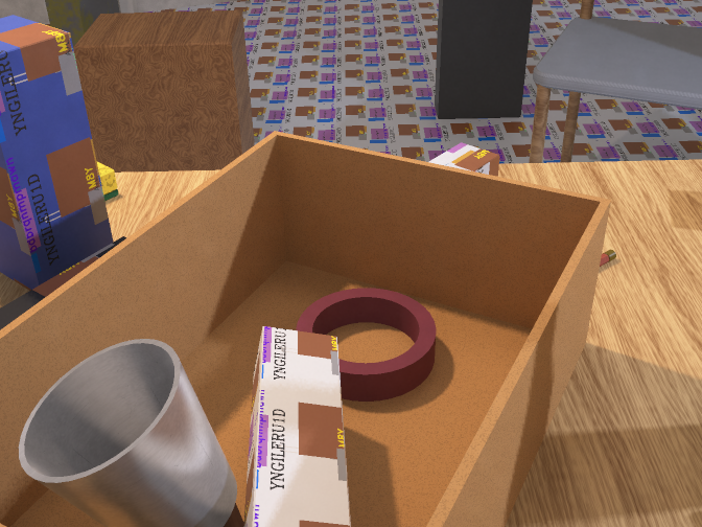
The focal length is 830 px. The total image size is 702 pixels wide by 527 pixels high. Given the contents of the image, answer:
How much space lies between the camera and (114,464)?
0.35 meters

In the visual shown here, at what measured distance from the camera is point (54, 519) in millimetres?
482

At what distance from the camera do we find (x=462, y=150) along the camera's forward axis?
31.69 inches

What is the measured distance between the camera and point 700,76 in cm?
164.8

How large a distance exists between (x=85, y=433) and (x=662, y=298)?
1.489ft

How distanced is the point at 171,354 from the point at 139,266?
151mm

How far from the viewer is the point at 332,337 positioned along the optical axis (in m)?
0.52

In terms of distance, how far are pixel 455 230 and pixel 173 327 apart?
0.707ft

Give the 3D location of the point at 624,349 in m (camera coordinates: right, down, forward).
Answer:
(0.199, 0.063, 0.607)

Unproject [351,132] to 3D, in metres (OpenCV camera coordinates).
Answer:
(0.001, -0.405, 2.559)

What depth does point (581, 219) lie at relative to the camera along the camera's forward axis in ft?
1.83

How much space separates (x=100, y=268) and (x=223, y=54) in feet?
4.96

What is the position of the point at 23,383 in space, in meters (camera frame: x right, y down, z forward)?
(-0.183, 0.067, 0.460)

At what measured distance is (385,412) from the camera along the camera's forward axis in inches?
21.74

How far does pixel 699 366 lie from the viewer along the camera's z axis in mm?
590

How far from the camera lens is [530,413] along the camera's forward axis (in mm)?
461

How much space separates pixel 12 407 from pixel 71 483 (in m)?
0.12
